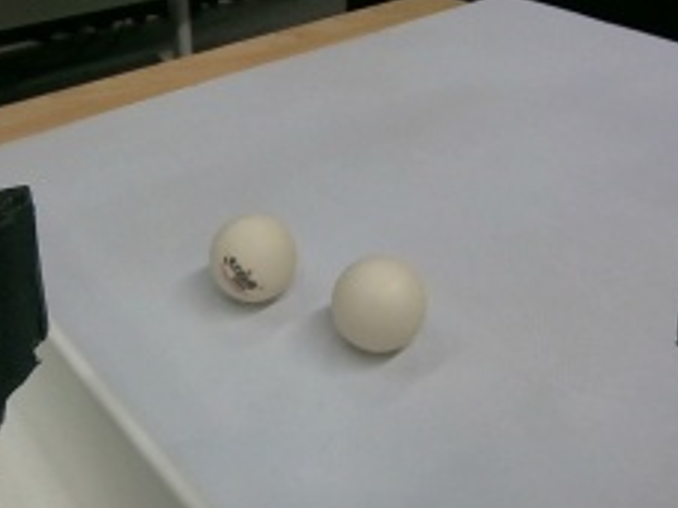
1. What's the grasp width for the white ball at (377,291)? Report lengths in inches. Number only.
1.5
2. Tell me how wide the ping-pong ball at (252,249) is. Report lengths in inches. Number only.
1.5
